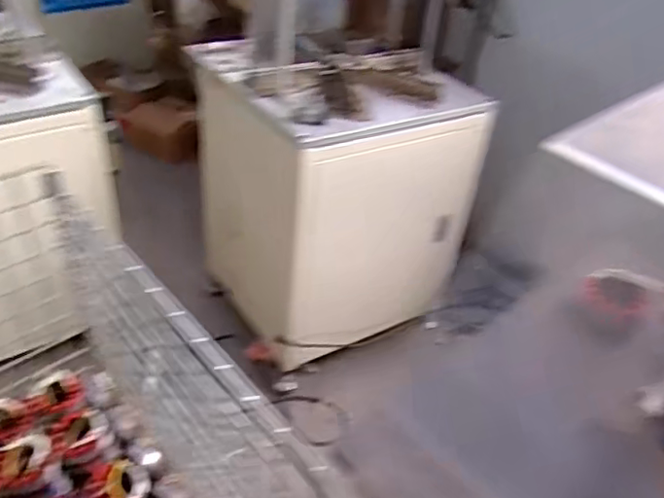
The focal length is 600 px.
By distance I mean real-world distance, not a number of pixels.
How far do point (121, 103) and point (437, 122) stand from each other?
153.0 centimetres

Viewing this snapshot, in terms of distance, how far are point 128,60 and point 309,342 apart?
66.85 inches

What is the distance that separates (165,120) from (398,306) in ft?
4.929

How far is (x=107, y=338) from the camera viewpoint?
1.100 meters

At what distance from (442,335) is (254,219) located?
1.982 feet

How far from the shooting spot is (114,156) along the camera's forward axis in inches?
54.44

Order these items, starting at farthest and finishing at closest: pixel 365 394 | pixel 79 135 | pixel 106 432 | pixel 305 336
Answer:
pixel 365 394 → pixel 305 336 → pixel 79 135 → pixel 106 432

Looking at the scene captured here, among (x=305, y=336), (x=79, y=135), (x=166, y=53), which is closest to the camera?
(x=79, y=135)

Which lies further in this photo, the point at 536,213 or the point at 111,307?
the point at 536,213

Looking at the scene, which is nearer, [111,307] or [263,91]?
[111,307]

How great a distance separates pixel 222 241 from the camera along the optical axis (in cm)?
167.7

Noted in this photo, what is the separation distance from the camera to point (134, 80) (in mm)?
2615

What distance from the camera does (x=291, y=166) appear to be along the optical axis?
122.9cm

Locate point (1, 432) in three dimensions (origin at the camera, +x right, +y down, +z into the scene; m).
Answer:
(-0.552, 0.306, 1.009)

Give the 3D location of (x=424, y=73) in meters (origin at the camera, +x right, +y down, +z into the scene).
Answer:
(0.228, -0.432, 1.491)

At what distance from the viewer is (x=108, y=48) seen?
2499 mm

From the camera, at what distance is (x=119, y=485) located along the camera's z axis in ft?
3.199

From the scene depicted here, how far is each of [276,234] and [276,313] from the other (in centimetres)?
23.3

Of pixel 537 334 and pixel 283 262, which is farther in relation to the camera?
pixel 537 334

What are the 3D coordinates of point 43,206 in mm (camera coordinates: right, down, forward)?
(-433, -63, 906)

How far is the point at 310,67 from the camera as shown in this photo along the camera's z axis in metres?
1.465

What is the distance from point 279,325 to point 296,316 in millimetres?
104

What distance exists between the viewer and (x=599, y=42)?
1727 millimetres
